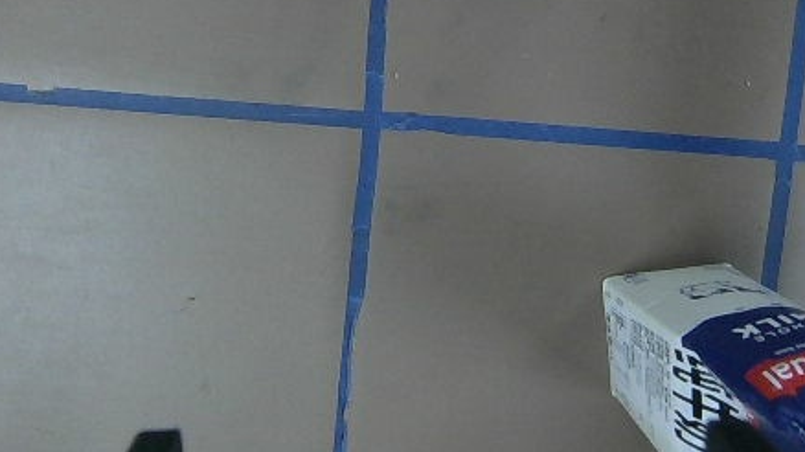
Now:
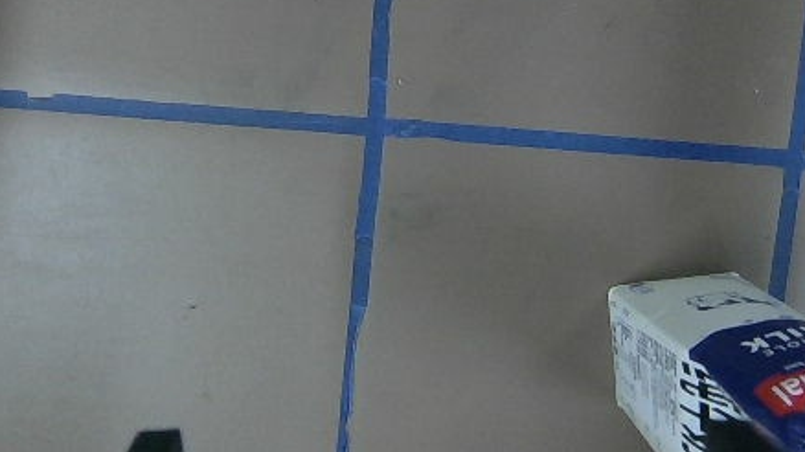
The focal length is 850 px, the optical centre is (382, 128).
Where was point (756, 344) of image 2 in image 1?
[747, 331]
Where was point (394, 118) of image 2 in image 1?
[390, 111]
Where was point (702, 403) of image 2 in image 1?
[695, 389]
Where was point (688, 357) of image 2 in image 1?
[680, 344]
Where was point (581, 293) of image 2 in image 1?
[576, 284]
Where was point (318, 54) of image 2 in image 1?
[316, 48]
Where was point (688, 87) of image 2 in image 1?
[681, 80]
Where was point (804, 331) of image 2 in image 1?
[794, 318]
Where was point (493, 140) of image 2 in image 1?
[489, 133]
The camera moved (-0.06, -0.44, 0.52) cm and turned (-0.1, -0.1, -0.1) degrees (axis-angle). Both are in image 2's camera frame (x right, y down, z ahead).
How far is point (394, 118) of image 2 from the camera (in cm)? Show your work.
Match in image 1: (390, 111)
Lens distortion: small
With the camera's turn undone = (390, 111) rotated by (0.1, 0.1, 0.1) degrees = (392, 110)
Parallax in y = 110 − 118 = -8 px, too small to triangulate
Depth by eye ≈ 47.2 cm
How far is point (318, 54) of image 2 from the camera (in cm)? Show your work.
Match in image 1: (316, 48)
Lens distortion: small
With the camera's turn undone = (316, 48) rotated by (0.1, 0.1, 0.1) degrees = (318, 46)
Parallax in y = 46 − 54 = -8 px, too small to triangulate
Depth by eye ≈ 46.7 cm
